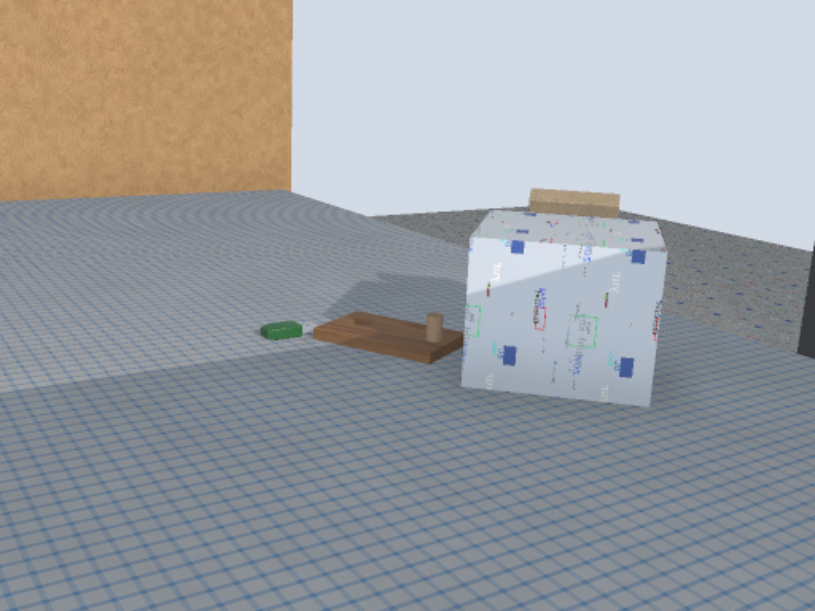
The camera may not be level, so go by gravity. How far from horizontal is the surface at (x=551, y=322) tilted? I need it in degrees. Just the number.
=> 90
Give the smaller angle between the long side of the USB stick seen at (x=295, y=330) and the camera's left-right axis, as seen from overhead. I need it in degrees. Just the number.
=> 34
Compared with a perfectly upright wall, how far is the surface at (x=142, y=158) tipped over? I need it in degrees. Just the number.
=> 0
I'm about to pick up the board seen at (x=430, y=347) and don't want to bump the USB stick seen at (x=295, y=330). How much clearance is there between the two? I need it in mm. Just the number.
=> 4
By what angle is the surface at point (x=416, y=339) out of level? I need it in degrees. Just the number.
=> 0
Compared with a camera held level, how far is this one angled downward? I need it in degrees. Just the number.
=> 15
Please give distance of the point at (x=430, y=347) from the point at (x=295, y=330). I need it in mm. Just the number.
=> 96
